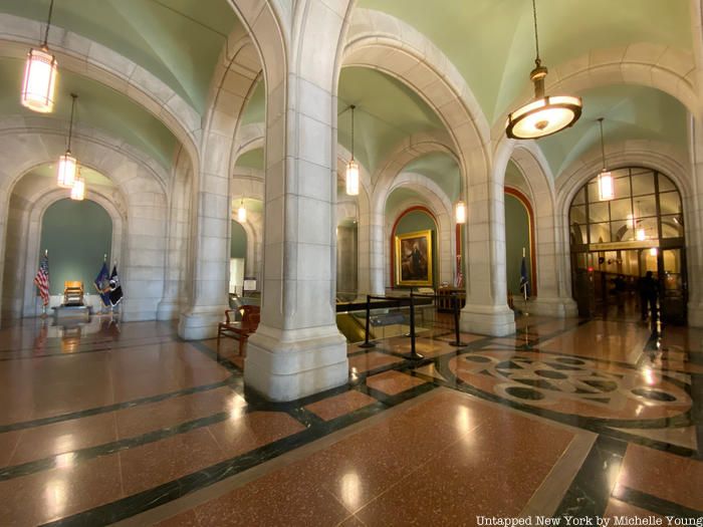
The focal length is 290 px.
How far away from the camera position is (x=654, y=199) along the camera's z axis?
8531mm

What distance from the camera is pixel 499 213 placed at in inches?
260

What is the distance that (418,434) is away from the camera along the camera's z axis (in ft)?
7.48

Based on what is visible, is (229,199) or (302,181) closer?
(302,181)

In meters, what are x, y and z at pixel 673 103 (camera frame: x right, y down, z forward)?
(7.49, -3.71, 6.77)

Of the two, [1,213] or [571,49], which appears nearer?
[571,49]

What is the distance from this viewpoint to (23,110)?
7016 millimetres

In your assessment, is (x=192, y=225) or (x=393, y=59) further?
(x=192, y=225)

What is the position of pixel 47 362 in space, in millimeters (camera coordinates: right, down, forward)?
(-4472, 1464, 4285)

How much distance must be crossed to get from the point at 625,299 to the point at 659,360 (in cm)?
1303

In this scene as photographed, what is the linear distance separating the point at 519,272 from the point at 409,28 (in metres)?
9.68

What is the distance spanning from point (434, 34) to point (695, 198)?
7359 mm

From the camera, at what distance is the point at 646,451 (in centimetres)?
203

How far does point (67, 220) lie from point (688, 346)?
17563mm

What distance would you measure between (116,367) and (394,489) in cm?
427

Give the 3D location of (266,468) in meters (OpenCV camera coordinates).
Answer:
(-0.55, 1.32, 1.88)

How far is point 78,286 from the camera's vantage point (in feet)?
33.3

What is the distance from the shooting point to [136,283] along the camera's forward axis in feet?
28.5

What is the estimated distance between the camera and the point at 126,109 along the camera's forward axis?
7066 millimetres

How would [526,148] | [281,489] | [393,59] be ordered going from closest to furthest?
[281,489]
[393,59]
[526,148]

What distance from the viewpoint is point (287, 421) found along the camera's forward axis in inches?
99.3

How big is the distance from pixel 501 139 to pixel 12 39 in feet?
28.8

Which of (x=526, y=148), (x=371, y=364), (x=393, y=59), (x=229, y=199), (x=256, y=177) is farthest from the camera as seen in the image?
(x=256, y=177)
